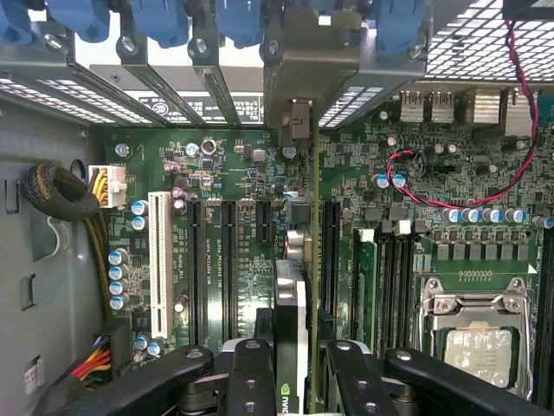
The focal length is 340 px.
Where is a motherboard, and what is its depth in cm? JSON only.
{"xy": [441, 282], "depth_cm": 21.6}
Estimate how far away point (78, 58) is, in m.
0.097
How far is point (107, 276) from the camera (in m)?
0.206
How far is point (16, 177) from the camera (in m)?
0.141
